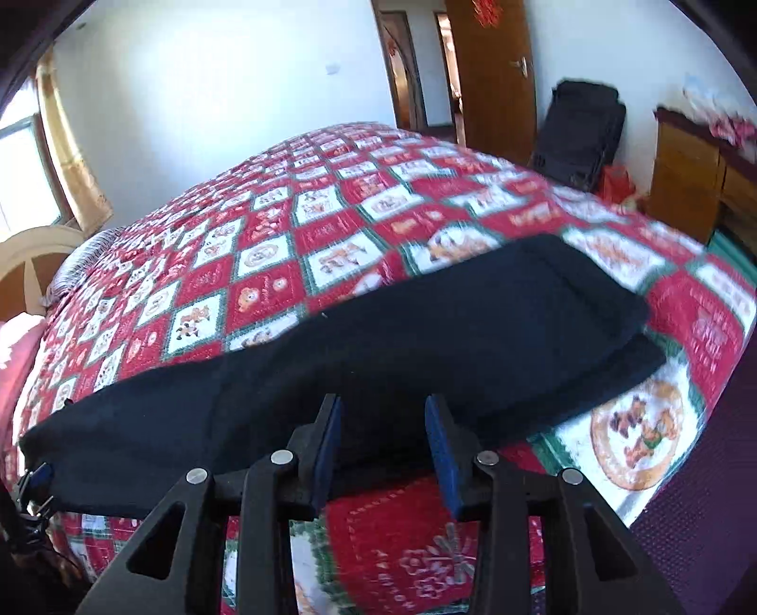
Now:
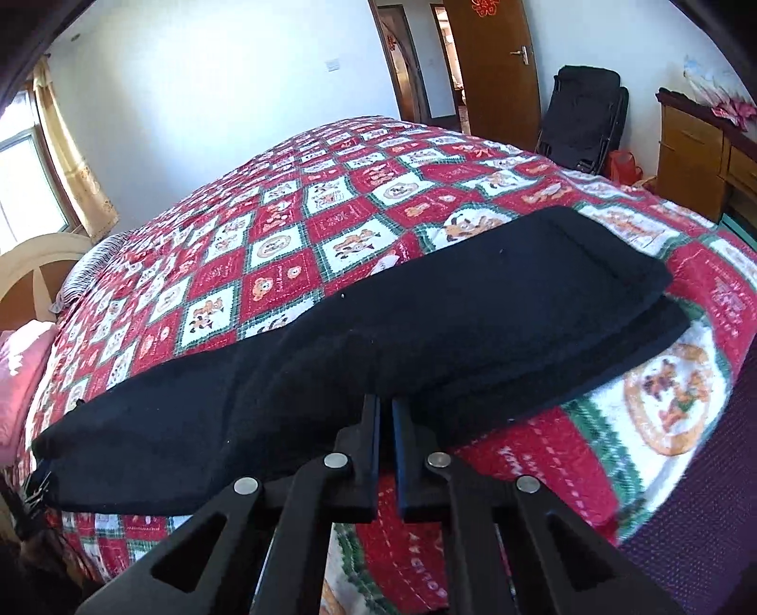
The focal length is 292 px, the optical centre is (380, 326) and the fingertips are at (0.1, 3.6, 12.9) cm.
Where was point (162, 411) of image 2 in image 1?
[149, 419]
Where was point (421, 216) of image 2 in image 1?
[406, 233]
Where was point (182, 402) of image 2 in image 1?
[169, 412]
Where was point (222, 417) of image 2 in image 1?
[207, 429]
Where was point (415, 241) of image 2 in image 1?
[399, 259]
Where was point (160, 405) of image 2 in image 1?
[147, 412]
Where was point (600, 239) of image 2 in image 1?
[583, 271]
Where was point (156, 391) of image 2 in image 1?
[147, 397]
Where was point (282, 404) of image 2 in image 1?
[265, 420]
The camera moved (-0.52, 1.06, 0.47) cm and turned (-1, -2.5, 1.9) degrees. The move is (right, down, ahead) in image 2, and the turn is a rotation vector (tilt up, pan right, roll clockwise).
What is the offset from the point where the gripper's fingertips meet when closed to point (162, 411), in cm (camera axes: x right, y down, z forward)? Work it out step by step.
Same point in image 1: (149, 419)
Lens distortion: too large to triangulate
Depth ≈ 19.4 cm
Right of the camera ≈ -19.1 cm
Down from the camera ≈ 7.5 cm
From the fingertips = (right, down, depth) - fingertips = (-19.1, 7.5, 19.4) - (0.1, 3.6, 12.9) = (-19.2, 3.9, 6.5) cm
Between the fingers? no
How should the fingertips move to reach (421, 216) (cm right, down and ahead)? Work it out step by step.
Same point in image 1: (406, 233)
Lens distortion: too large to triangulate
Depth ≈ 28.7 cm
Right of the camera ≈ 4.2 cm
Down from the camera ≈ -11.4 cm
From the fingertips = (right, down, depth) - fingertips = (4.2, -11.4, 28.7) - (0.1, 3.6, 12.9) = (4.1, -15.0, 15.8) cm
Between the fingers? no
